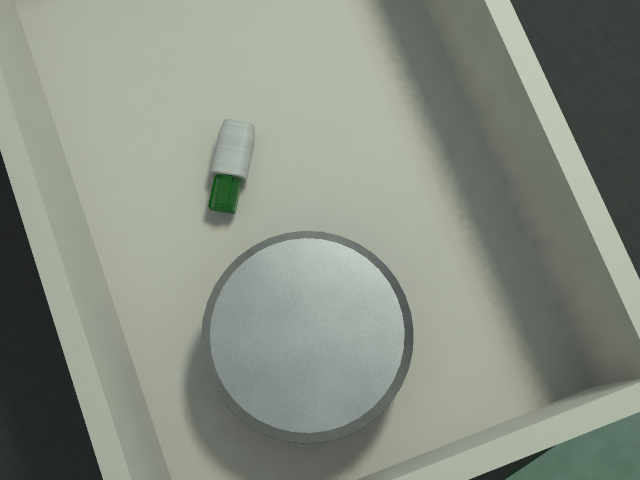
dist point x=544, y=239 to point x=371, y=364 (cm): 9.3
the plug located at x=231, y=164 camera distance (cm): 38.0
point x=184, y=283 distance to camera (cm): 38.3
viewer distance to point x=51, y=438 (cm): 37.2
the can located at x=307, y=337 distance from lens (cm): 34.3
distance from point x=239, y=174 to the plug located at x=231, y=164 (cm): 0.6
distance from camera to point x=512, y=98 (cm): 34.3
